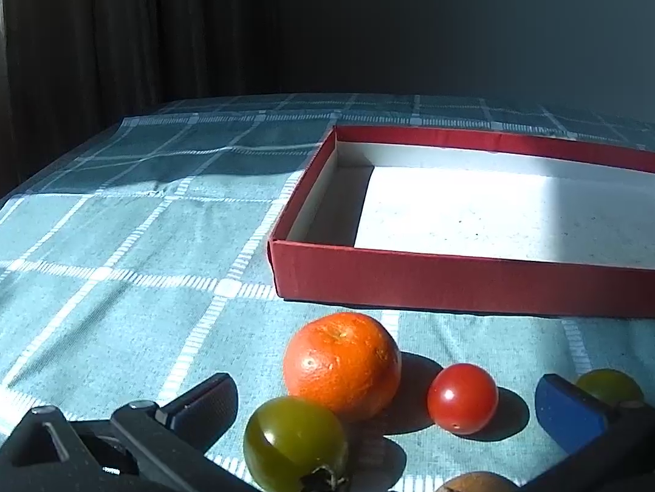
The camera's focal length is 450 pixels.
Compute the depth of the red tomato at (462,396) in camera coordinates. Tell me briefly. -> About 6.1 inches from the camera.
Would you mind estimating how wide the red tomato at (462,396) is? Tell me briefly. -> The red tomato at (462,396): about 1.0 inches.
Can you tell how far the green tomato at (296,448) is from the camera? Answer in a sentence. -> That's 4.9 inches.
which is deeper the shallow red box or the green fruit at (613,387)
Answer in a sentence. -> The shallow red box is further away.
